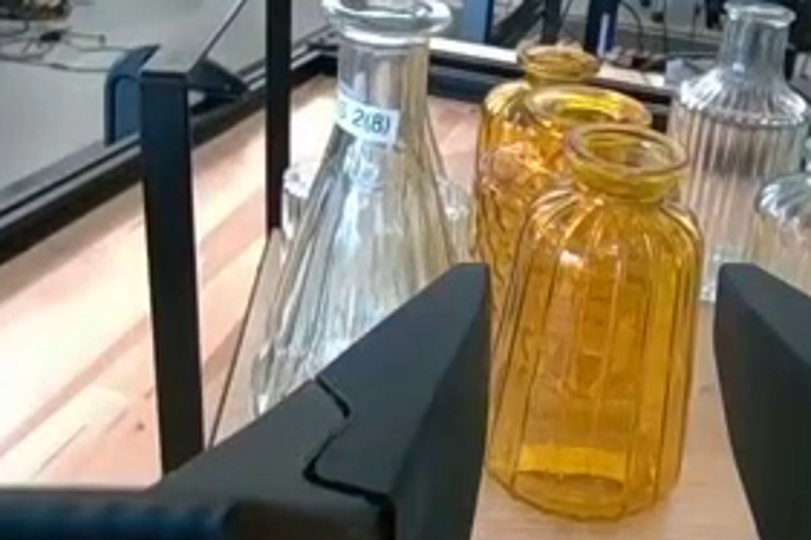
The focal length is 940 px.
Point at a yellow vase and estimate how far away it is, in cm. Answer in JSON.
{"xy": [593, 353], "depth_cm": 27.1}
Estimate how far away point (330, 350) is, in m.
0.27
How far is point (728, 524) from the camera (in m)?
0.29
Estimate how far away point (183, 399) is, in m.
0.23
